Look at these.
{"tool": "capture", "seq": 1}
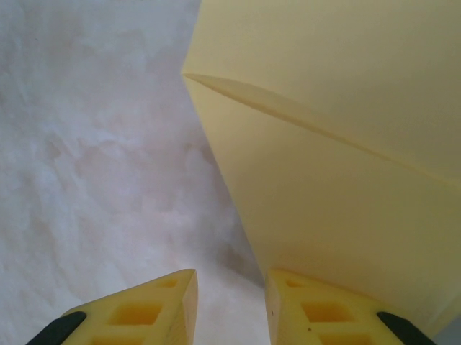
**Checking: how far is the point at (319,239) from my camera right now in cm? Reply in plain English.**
The depth of the point at (319,239) is 8.2 centimetres.

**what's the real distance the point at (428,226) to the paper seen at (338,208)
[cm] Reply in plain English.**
A straight line from the point at (428,226) to the paper seen at (338,208) would be 2.1 centimetres long.

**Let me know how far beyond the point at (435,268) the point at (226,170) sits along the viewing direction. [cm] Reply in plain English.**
Relative to the point at (435,268), the point at (226,170) is further back by 2.3 centimetres.

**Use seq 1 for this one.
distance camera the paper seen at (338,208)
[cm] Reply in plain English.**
The z-distance from the camera to the paper seen at (338,208) is 7.8 centimetres.

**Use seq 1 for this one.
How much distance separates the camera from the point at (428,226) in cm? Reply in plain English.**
The depth of the point at (428,226) is 7.0 centimetres.

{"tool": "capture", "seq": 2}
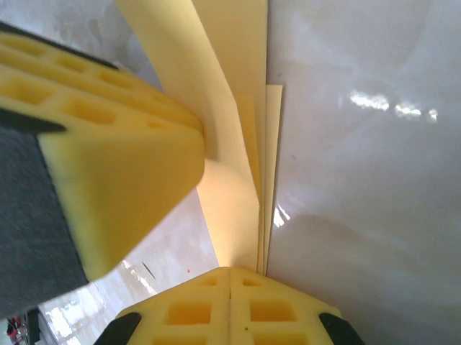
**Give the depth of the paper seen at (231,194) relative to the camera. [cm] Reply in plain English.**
Seen from the camera, the paper seen at (231,194) lies at a depth of 8.4 centimetres.

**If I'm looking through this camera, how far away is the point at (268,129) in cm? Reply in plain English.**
Seen from the camera, the point at (268,129) lies at a depth of 7.5 centimetres.

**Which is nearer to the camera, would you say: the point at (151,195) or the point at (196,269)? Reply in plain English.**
Comparing how far the point at (151,195) and the point at (196,269) are from the camera, the nearer is the point at (151,195).

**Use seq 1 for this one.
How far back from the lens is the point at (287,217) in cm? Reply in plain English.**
The depth at the point at (287,217) is 8.5 centimetres.

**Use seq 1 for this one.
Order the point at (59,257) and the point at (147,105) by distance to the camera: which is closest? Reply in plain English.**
Of the point at (59,257) and the point at (147,105), the lower depth value goes to the point at (147,105).

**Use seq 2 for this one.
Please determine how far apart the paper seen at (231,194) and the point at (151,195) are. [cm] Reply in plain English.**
The segment joining the paper seen at (231,194) and the point at (151,195) has a length of 2.8 centimetres.

